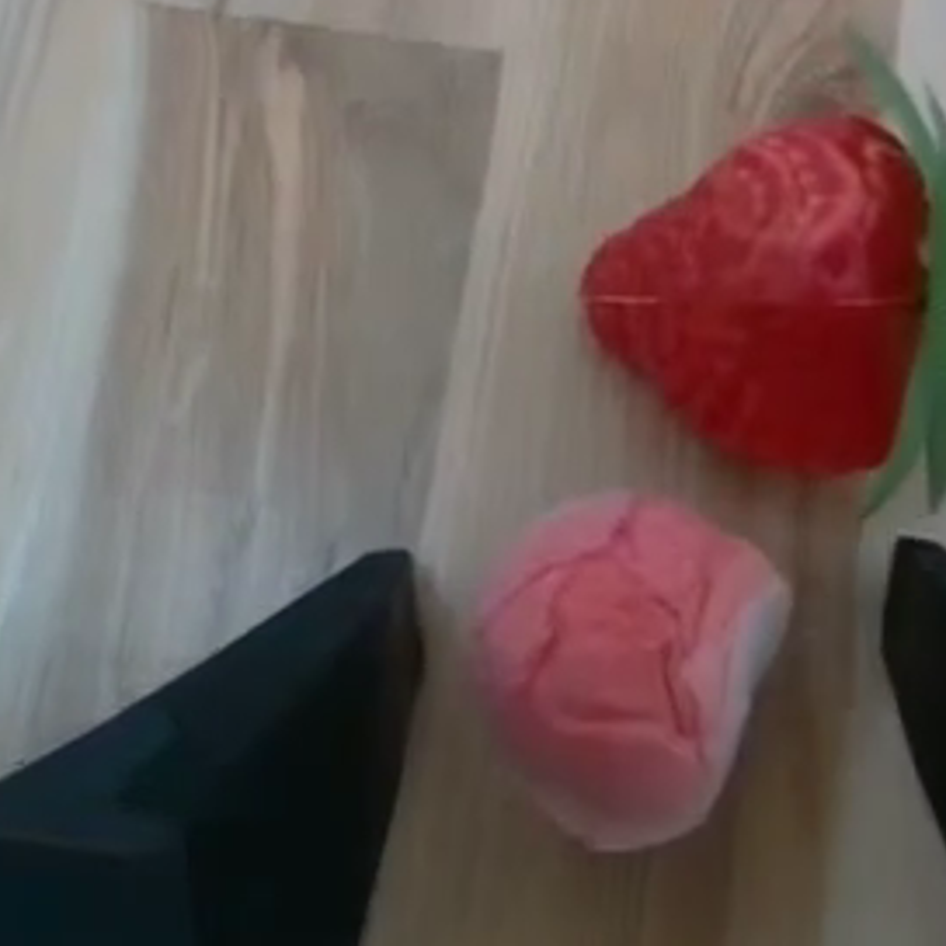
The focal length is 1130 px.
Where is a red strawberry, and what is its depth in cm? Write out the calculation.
Pixel: (752, 297)
Edge pixels: (703, 176), (892, 443)
Size in the image = sqrt((892 - 703)^2 + (443 - 176)^2) = 327 px
Physical size ≈ 2.9 cm
Distance from the camera = focal length * physical size / size in the image = 1130 * 2.9 / 327 = 10.0 cm
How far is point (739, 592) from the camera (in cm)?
9.1
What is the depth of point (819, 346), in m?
0.10
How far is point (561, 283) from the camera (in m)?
0.12
